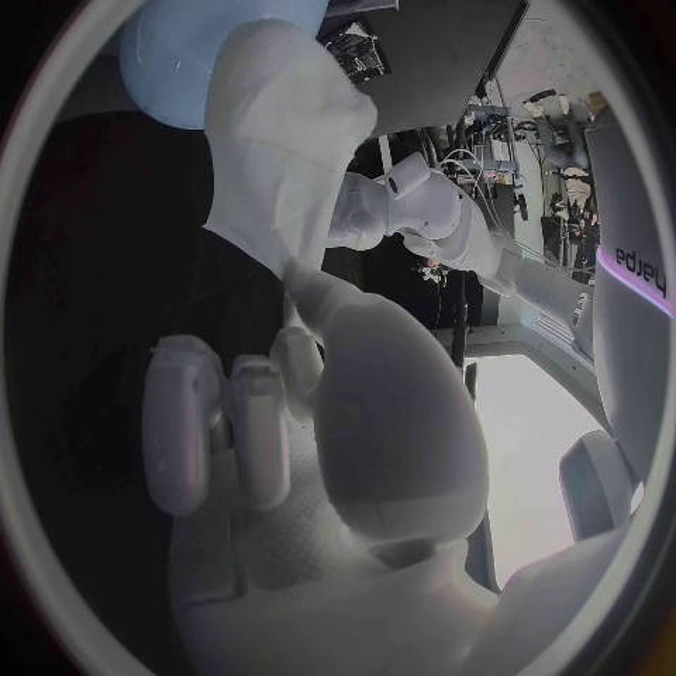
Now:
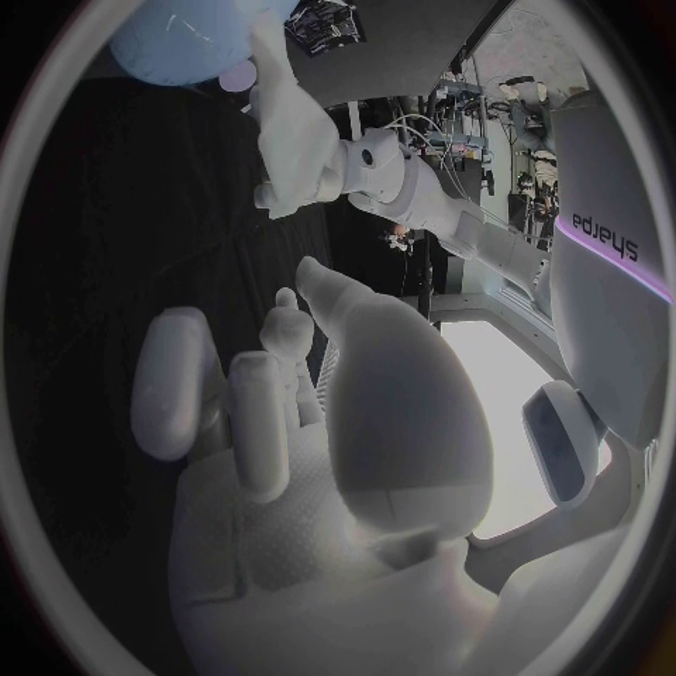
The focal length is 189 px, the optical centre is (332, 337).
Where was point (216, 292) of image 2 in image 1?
[249, 321]
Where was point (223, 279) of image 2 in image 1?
[257, 309]
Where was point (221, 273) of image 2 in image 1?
[256, 303]
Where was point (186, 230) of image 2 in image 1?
[222, 260]
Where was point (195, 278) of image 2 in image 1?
[229, 306]
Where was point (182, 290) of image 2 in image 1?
[216, 317]
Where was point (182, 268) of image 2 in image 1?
[217, 296]
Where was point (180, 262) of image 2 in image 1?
[216, 290]
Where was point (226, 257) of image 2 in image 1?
[260, 287]
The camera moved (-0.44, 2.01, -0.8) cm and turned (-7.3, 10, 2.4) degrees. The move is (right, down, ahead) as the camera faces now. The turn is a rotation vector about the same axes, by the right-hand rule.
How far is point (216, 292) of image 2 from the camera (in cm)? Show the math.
In image 1: (249, 321)
Lens distortion: too large to triangulate
Depth ≈ 72.4 cm
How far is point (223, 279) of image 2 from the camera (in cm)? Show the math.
In image 1: (257, 309)
Lens distortion: too large to triangulate
Depth ≈ 76.2 cm
